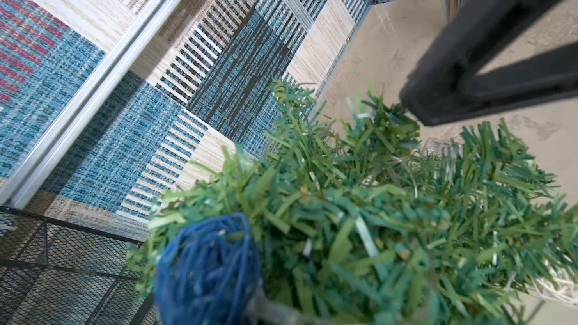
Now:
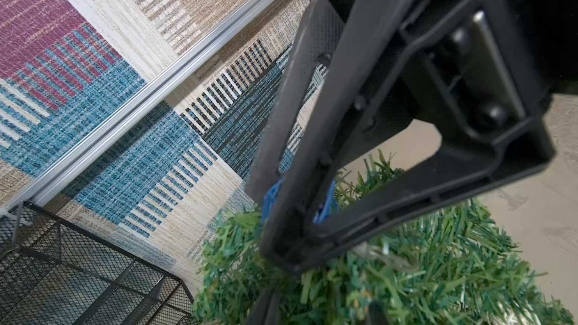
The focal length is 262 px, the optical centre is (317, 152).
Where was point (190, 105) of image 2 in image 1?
[164, 74]
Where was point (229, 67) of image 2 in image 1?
[201, 21]
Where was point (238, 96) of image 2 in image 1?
[217, 55]
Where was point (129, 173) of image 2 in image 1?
[114, 159]
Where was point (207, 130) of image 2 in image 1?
[190, 99]
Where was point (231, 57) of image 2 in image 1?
[200, 9]
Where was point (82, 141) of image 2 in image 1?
[48, 131]
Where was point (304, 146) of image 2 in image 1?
moved
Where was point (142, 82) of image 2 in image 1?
[101, 54]
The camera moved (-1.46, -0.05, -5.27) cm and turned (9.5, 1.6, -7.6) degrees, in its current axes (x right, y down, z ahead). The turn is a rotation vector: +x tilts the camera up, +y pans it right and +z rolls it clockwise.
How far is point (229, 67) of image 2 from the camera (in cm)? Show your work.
Same point in image 1: (201, 21)
Lens distortion: small, but non-square pixels can throw off triangulation
Depth by eye ≈ 58.5 cm
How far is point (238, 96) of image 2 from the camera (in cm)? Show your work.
Same point in image 1: (217, 55)
Lens distortion: small, but non-square pixels can throw off triangulation
Depth by eye ≈ 60.9 cm
